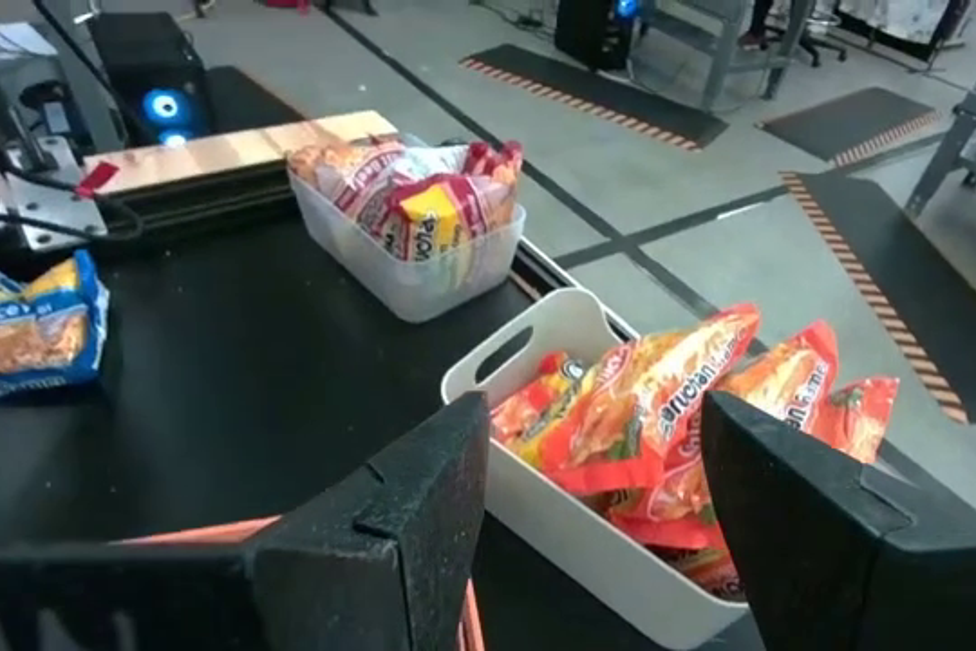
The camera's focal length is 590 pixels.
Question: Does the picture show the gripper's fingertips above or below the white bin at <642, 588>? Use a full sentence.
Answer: The gripper's fingertips appear above the white bin at <642, 588> in the picture.

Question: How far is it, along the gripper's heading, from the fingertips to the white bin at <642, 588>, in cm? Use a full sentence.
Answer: To be level with the white bin at <642, 588>, the gripper must still advance 12.4 centimetres.

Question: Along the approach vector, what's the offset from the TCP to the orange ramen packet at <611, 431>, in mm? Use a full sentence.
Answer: Along the gripper's pointing direction, the orange ramen packet at <611, 431> lies ahead of the fingertips by 138 millimetres.

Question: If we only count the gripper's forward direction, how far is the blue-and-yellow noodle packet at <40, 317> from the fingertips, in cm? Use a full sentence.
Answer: Along the tool axis, the blue-and-yellow noodle packet at <40, 317> sits beyond the tool tip by 25.7 centimetres.

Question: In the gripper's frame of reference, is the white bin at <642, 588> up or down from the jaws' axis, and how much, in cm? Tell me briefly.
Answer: Move 16.3 centimetres down.

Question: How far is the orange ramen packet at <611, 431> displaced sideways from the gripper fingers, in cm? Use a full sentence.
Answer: Taken left-right from the claw, the orange ramen packet at <611, 431> is located 1.6 centimetres to the right.

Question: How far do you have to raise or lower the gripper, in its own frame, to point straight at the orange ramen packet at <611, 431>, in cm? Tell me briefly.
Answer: Move 8.4 centimetres down.

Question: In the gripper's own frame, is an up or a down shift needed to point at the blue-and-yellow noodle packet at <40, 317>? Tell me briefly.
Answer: Shift down.

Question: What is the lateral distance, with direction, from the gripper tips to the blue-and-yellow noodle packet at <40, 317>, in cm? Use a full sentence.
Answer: I need to move sideways to line up with the blue-and-yellow noodle packet at <40, 317>, and the move is 34.1 centimetres to the left.

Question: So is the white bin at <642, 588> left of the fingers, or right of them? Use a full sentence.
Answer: Compared with the jaws, the white bin at <642, 588> is off to the right.

